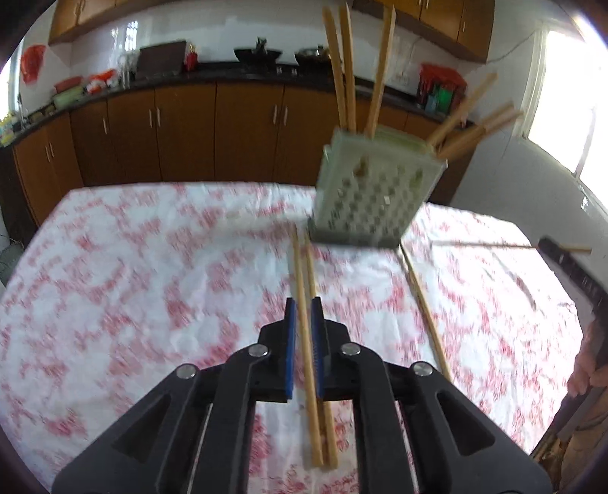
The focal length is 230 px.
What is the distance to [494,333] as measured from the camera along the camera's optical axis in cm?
22.3

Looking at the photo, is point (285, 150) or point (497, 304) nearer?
point (497, 304)

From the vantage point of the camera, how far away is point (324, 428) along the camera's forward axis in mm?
141

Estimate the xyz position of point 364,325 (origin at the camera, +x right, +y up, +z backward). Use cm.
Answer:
(6.2, -7.6, -21.7)

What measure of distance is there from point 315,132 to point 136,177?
4.017ft

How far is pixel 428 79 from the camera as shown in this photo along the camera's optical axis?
4.429 ft

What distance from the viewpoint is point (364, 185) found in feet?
0.776

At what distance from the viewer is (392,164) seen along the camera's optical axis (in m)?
0.215

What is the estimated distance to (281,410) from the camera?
0.480 feet

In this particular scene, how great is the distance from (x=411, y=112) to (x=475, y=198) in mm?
885

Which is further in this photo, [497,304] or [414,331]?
[497,304]

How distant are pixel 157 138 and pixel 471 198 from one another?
231.7cm

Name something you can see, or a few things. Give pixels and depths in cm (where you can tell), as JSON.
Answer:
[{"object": "wooden chopstick", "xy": [304, 342]}, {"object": "pale green perforated holder", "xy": [370, 197], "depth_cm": 24.7}, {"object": "floral tablecloth", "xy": [151, 304], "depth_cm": 18.8}]

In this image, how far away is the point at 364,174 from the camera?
0.225 metres

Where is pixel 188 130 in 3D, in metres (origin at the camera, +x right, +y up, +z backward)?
(-0.667, 0.689, -1.127)

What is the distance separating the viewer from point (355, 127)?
186 millimetres

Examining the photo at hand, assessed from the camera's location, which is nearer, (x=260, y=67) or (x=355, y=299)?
(x=355, y=299)

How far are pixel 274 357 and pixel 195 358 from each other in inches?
5.13
